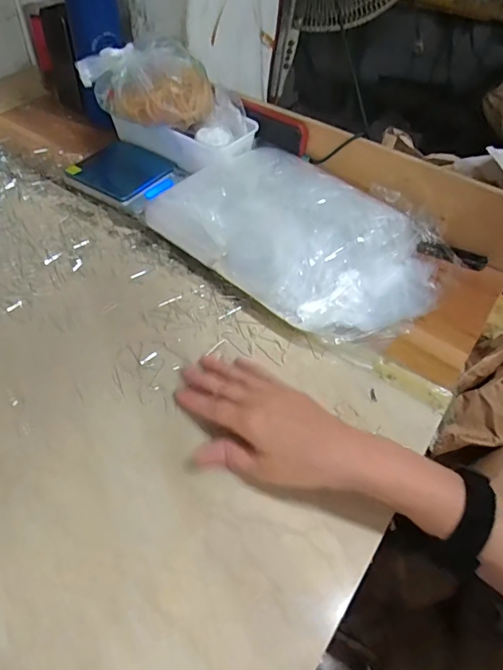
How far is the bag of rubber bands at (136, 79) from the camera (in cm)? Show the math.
Endpoints: (83, 83), (210, 83)
Real span ~ 15.4 cm
Apparent span = 210 - 83 = 127 px
Focal length ~ 480 px
Depth = focal length * real span / apparent span = 480 * 15.4 / 127 = 58.2 cm
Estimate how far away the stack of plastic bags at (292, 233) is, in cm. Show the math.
Endpoints: (181, 181), (426, 311)
Real span ~ 30.8 cm
Apparent span = sqrt((426 - 181)**2 + (311 - 181)**2) = 277 px
Depth = focal length * real span / apparent span = 480 * 30.8 / 277 = 53.4 cm
